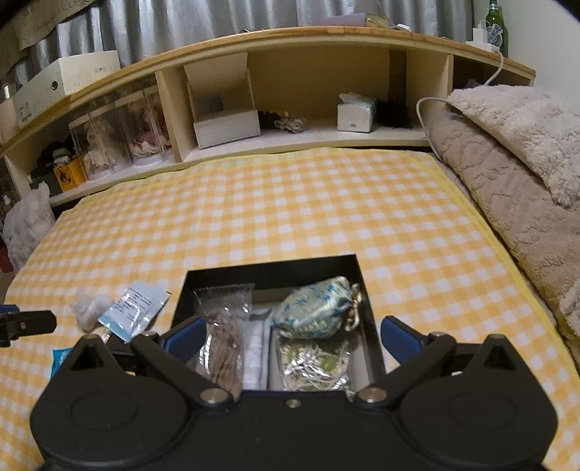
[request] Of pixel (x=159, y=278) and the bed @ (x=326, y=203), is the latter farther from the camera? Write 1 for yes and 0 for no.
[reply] 1
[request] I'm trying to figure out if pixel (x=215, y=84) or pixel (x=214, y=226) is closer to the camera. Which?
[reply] pixel (x=214, y=226)
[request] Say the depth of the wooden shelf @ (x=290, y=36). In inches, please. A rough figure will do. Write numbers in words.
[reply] seventeen inches
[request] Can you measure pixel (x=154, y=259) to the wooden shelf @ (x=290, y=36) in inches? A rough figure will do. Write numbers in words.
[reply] twenty-one inches
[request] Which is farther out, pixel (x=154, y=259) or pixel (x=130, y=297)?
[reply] pixel (x=154, y=259)
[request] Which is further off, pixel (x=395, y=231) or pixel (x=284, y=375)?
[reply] pixel (x=395, y=231)
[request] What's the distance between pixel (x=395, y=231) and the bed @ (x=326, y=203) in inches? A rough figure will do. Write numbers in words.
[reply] five inches
